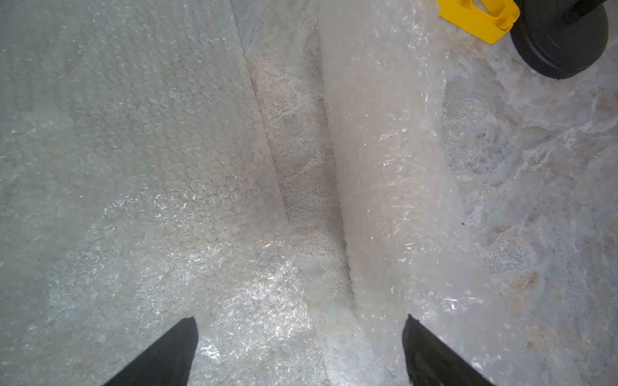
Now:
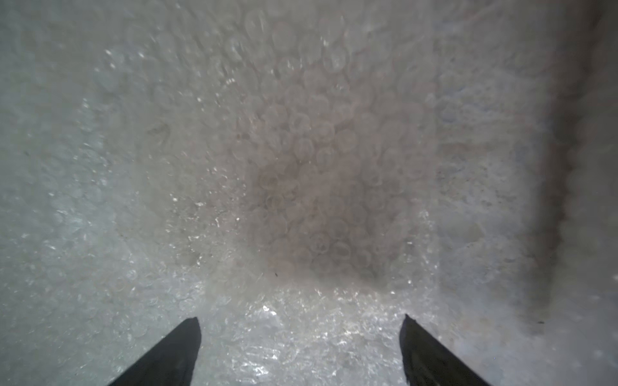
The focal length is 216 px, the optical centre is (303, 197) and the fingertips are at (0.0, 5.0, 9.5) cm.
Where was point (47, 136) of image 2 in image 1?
[59, 245]
